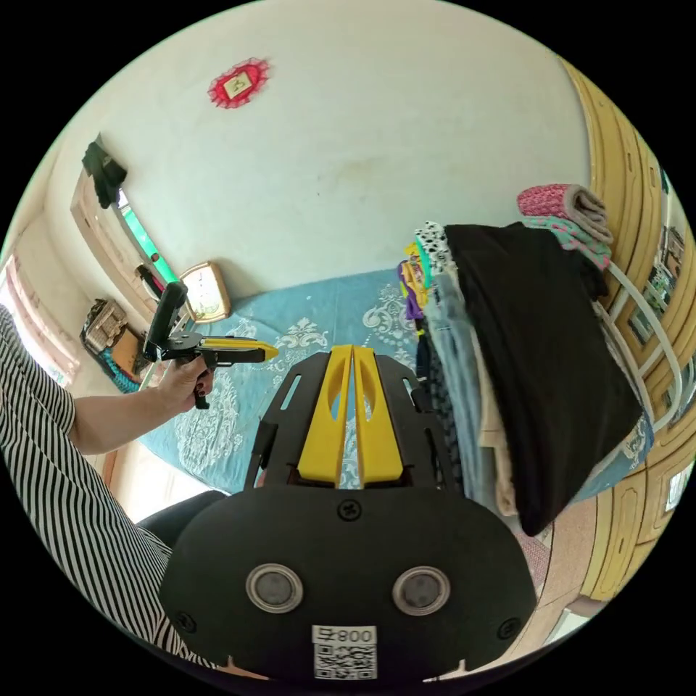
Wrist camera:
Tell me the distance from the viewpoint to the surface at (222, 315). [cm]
130.7 cm
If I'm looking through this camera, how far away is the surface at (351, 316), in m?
0.971 m
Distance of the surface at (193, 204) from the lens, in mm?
805 mm
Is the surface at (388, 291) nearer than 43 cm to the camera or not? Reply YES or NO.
NO
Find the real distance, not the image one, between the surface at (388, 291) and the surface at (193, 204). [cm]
129.6 cm
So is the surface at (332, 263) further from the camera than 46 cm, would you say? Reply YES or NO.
YES
